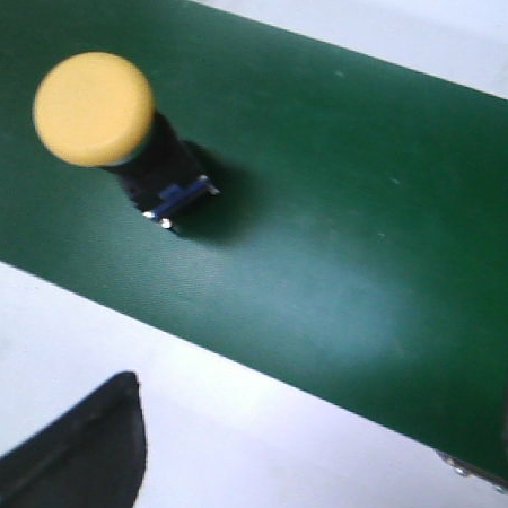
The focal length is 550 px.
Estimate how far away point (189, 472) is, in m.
0.282
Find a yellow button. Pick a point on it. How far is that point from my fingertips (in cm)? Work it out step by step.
Where the fingertips would meet: pixel (329, 408), depth ~ 11.7 cm
Yellow button: pixel (93, 101), depth ~ 16.4 cm
Forward = object depth - fingertip depth = 16.4 - 11.7 = 4.7 cm
Right of the fingertips ~ -6.9 cm
Down from the fingertips ~ -7.8 cm
Straight-line distance = sqrt(forward**2 + right**2 + down**2) = sqrt(4.7**2 + (-6.9)**2 + (-7.8)**2) = 11.4 cm
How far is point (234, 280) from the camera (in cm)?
22.9
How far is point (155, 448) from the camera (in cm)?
28.6
